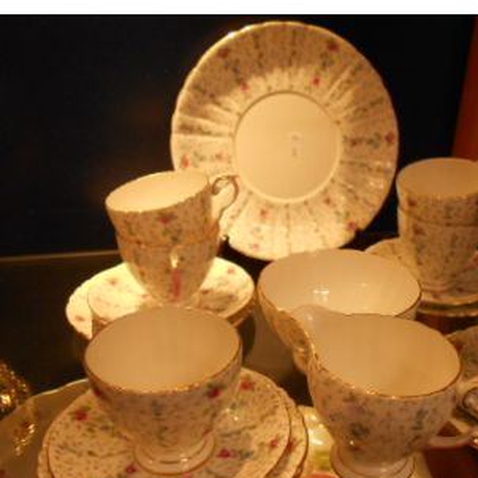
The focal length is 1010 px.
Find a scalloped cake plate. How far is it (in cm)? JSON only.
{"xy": [288, 136], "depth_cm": 82.5}
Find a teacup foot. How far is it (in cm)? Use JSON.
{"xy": [176, 461], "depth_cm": 60.2}
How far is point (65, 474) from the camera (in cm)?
58.7
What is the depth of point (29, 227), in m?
0.826
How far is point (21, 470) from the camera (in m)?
0.619
